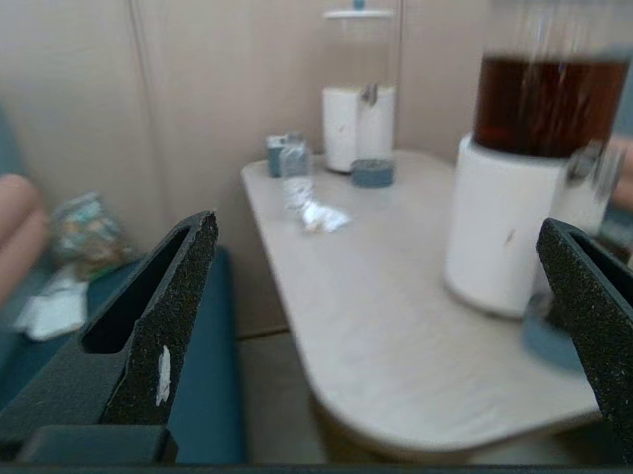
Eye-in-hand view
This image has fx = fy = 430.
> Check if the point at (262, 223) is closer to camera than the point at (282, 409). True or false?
True
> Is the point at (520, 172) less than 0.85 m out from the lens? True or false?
True
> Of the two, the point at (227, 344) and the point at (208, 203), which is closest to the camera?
The point at (227, 344)
